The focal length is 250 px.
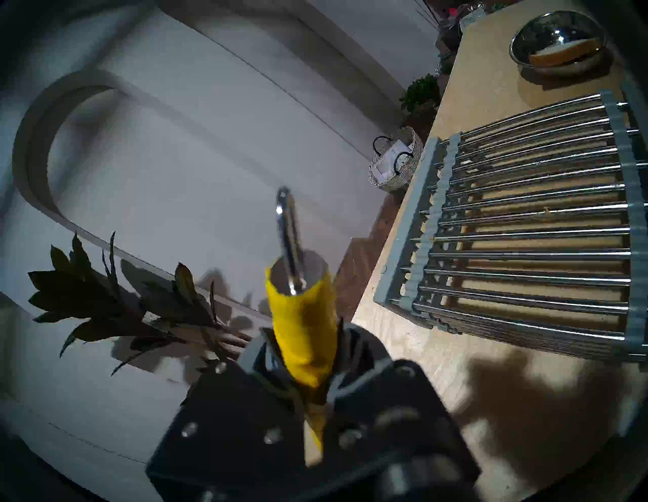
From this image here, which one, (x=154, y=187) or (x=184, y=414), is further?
(x=154, y=187)

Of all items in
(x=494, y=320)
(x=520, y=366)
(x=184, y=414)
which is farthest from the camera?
(x=520, y=366)

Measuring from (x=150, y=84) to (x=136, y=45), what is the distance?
0.28 metres

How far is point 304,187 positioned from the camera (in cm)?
155.2

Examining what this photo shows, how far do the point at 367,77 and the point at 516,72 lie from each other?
2.01 meters

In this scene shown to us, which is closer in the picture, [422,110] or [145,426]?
[145,426]

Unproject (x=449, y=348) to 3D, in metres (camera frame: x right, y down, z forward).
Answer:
(0.139, 0.105, 0.245)

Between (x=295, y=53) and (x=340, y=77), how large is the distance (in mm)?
398

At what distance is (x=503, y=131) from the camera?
0.22m

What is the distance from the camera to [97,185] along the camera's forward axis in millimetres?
1164

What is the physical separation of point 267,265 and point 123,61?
4.782 ft

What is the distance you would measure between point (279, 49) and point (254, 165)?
3.214 ft

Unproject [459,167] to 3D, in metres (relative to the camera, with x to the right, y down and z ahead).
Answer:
(0.147, -0.086, 0.244)

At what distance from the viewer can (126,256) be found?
1.19 meters

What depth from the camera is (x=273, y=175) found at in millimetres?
1455

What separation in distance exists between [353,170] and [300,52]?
1.00 meters

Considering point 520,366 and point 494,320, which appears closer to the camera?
point 494,320

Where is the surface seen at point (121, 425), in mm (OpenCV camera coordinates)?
(-1220, 1092, 1201)

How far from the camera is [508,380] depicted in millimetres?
185

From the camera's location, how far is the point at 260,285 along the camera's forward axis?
162.4 centimetres

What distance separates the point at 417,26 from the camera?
1969 mm

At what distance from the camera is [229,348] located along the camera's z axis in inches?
49.98

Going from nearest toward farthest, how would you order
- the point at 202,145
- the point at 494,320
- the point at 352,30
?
the point at 494,320, the point at 202,145, the point at 352,30
